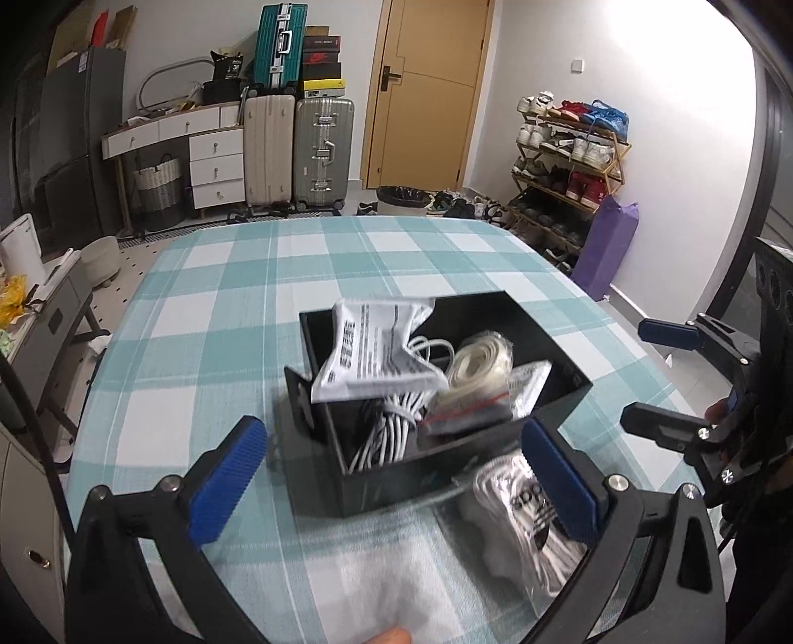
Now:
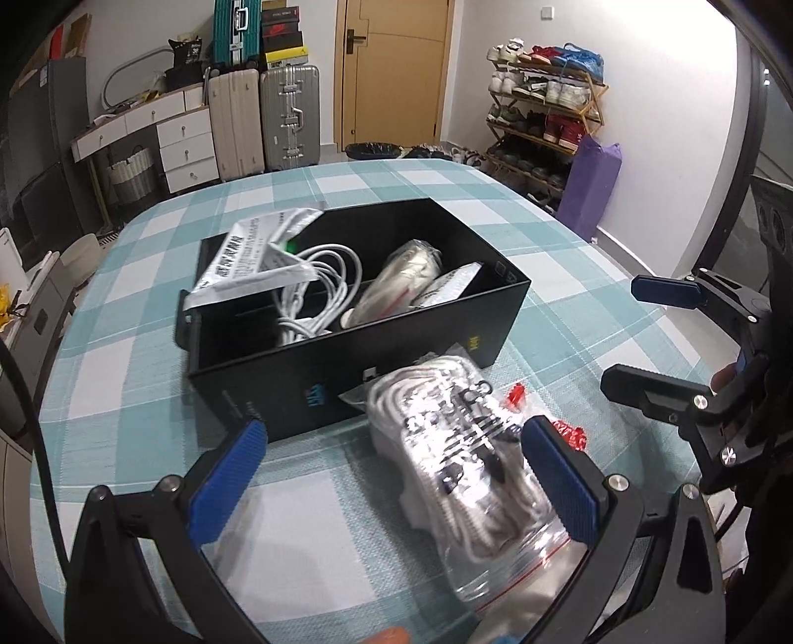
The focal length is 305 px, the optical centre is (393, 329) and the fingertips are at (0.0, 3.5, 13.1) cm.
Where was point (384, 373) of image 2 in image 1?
[485, 461]
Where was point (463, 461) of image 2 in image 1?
[547, 528]
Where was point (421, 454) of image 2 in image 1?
[520, 525]
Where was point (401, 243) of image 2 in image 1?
[476, 330]
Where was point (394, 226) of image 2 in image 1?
[469, 312]
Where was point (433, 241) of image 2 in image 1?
[504, 331]
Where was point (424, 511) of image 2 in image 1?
[514, 564]
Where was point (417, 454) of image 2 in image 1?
[518, 525]
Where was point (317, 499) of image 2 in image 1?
[417, 559]
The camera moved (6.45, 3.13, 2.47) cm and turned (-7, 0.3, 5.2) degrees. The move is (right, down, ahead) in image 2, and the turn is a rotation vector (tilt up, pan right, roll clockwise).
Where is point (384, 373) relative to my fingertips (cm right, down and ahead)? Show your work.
Same point in image 1: (485, 461)
Lens distortion: too large to triangulate
Depth ≈ 15.6 cm
Right of the camera = (x - centre x) × depth / focal length = (384 - 393) × 15.6 / 305 = -0.5 cm
Down from the camera = (y - centre y) × depth / focal length = (373 - 329) × 15.6 / 305 = 2.3 cm
Offset = (right, down, depth) - fingertips = (-0.5, 2.3, 15.6) - (0.0, 3.5, 13.1) = (-0.5, -1.2, 2.5) cm
If I closed now, would that point be between the fingertips? no
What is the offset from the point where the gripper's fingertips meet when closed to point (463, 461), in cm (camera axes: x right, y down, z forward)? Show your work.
Same point in image 1: (547, 528)
Lens distortion: too large to triangulate
Depth ≈ 11.3 cm
Right of the camera ≈ 2.8 cm
Down from the camera ≈ 5.3 cm
Offset = (right, down, depth) - fingertips = (2.8, 5.3, 11.3) - (0.0, 3.5, 13.1) = (2.8, 1.8, -1.8) cm
If I closed now, would that point be between the fingertips? maybe
